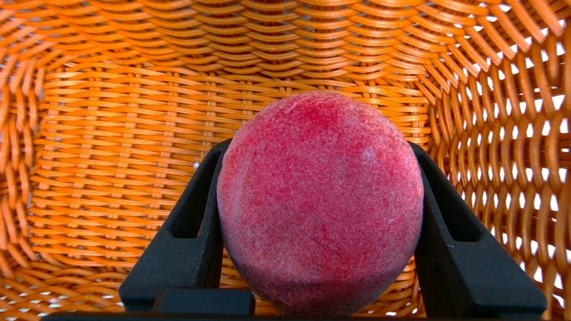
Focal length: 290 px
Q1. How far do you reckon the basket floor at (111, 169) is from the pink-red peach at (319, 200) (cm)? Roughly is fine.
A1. 14 centimetres

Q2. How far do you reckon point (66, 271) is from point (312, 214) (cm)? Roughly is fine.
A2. 16 centimetres

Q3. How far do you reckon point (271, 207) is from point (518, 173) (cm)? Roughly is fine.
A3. 10 centimetres

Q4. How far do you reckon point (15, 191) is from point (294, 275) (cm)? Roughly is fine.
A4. 17 centimetres

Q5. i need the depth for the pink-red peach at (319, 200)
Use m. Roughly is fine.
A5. 0.08 metres

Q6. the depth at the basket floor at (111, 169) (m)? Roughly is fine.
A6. 0.16 metres

